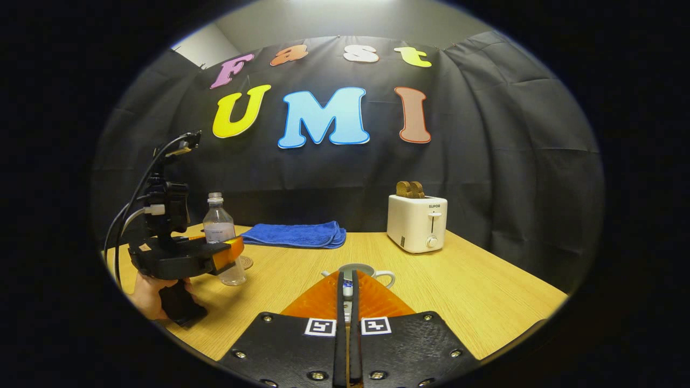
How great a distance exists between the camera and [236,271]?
24.7cm

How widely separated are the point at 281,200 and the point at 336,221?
23.7 centimetres

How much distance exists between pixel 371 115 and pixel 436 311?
2.333ft

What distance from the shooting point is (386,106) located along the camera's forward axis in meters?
0.61

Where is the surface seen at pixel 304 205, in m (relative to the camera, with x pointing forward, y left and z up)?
(0.643, 0.156, -0.032)

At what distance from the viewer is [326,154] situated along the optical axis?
0.62 meters

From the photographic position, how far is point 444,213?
403mm

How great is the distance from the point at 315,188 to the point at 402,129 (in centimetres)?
43.6

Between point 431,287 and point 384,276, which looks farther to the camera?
point 384,276

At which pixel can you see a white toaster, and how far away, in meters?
(416,222), 0.406 meters

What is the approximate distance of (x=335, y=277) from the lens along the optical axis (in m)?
0.13

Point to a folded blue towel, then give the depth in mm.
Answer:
(296, 234), 531 mm

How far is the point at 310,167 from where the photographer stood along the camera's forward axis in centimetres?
62.5

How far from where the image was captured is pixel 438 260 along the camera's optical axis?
363 mm

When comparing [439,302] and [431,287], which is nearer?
[439,302]

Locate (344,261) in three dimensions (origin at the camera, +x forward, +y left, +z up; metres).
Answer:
(0.403, 0.003, -0.177)

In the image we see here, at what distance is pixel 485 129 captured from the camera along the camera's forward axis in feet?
1.64

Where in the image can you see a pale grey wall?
(345, 22)

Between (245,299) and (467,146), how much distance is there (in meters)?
0.90

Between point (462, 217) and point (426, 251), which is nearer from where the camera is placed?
point (426, 251)

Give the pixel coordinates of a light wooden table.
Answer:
(485, 291)
